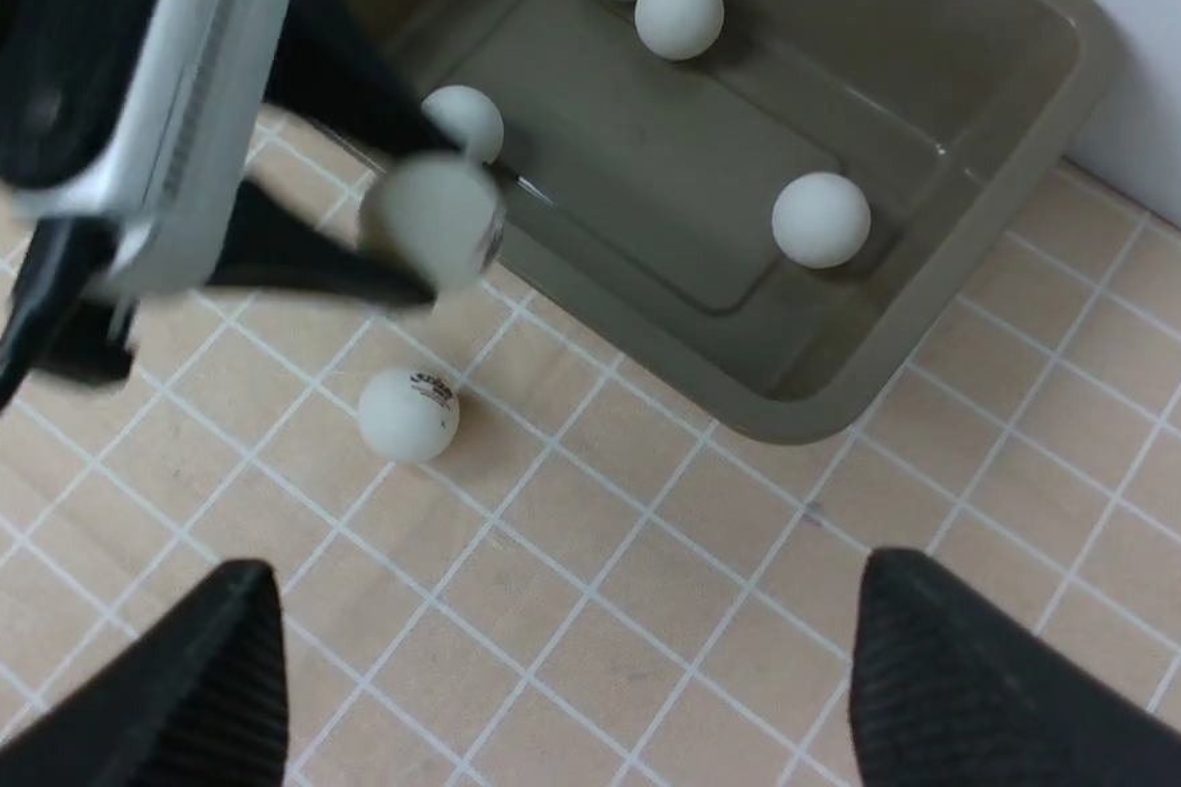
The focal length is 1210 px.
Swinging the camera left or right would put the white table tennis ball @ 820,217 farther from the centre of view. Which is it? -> left
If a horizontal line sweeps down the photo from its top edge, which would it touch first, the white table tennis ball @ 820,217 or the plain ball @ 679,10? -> the plain ball
